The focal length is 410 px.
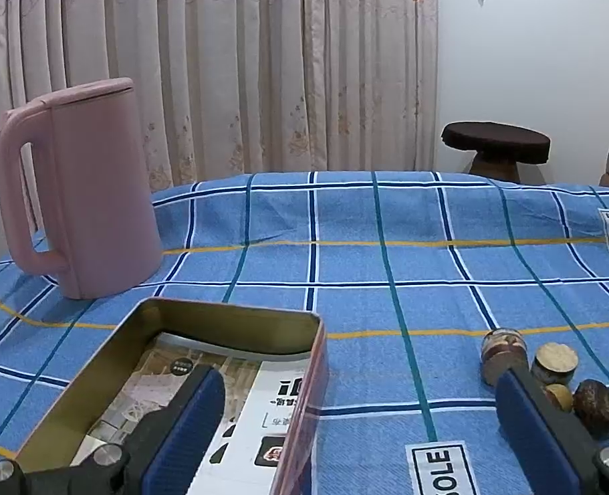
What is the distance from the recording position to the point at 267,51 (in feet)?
4.47

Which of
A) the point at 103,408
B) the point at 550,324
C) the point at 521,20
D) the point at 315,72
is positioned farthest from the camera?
the point at 521,20

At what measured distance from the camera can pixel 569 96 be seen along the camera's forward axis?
2.05 metres

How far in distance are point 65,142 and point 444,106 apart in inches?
103.50

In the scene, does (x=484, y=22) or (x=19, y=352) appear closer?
(x=19, y=352)

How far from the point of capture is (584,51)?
73.51 inches

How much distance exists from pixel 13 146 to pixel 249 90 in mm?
1141

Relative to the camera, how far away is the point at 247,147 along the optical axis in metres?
1.42

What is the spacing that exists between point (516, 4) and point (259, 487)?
2.78 metres

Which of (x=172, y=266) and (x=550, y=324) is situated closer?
(x=550, y=324)

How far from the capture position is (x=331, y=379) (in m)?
0.28

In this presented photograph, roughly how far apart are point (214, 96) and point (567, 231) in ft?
3.71

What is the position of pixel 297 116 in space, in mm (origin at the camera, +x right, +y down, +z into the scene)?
(-32, -486, 1482)

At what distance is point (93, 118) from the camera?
34.6cm

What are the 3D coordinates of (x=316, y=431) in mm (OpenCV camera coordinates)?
(5, 117, 244)

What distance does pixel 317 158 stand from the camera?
1691 millimetres

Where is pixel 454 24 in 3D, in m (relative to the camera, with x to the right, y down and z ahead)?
(0.932, -1.477, 2.279)

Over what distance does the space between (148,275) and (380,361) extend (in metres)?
0.28

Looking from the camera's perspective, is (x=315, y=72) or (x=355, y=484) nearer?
(x=355, y=484)

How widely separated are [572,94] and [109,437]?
9.028ft

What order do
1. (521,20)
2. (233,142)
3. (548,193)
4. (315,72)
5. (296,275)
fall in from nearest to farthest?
(296,275), (548,193), (233,142), (315,72), (521,20)

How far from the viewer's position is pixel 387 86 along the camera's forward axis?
6.830ft

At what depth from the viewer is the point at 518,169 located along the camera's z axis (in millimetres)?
2191
